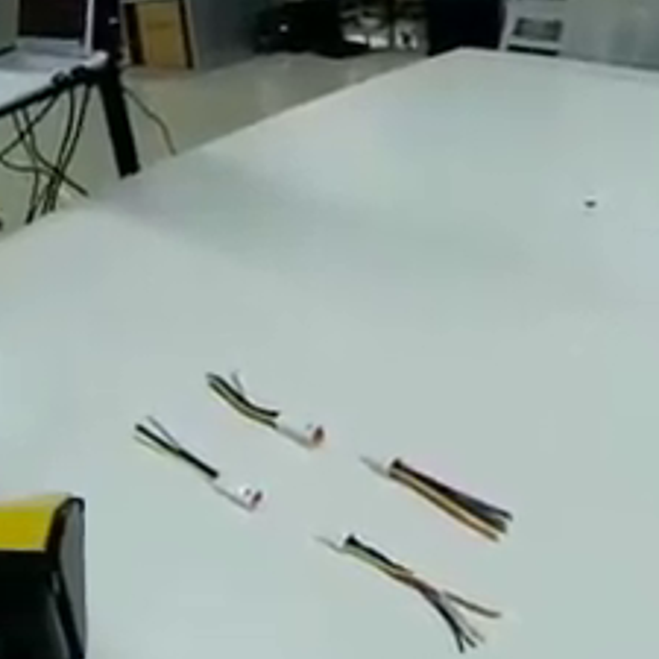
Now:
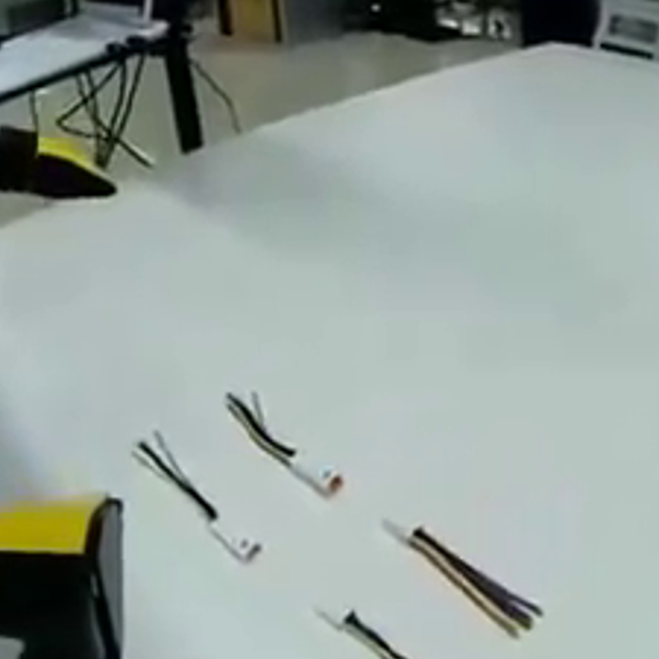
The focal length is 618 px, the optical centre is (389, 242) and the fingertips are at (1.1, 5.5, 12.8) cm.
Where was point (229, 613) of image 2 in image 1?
[240, 552]
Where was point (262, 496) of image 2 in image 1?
[255, 453]
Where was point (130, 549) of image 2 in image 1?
[142, 513]
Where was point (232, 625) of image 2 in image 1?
[246, 561]
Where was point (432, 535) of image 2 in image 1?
[407, 465]
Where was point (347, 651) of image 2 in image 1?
[349, 567]
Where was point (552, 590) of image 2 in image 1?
[523, 497]
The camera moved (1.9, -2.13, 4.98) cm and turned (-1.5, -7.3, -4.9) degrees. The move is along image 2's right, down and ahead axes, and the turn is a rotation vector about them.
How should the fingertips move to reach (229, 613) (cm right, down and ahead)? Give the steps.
In image 1: (240, 552)
Lens distortion: too large to triangulate
Depth ≈ 21.7 cm
Right of the camera ≈ -6.6 cm
Down from the camera ≈ 15.5 cm
Offset = (right, down, depth) - fingertips = (-6.6, 15.5, 21.7) - (1.1, 5.5, 12.8) = (-7.7, 10.0, 8.9) cm
Between the fingers? no
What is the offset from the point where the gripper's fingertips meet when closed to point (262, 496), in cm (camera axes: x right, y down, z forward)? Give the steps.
In image 1: (255, 453)
Lens distortion: too large to triangulate
Depth ≈ 27.4 cm
Right of the camera ≈ -6.1 cm
Down from the camera ≈ 12.2 cm
Offset = (right, down, depth) - fingertips = (-6.1, 12.2, 27.4) - (1.1, 5.5, 12.8) = (-7.2, 6.7, 14.6) cm
Between the fingers? no
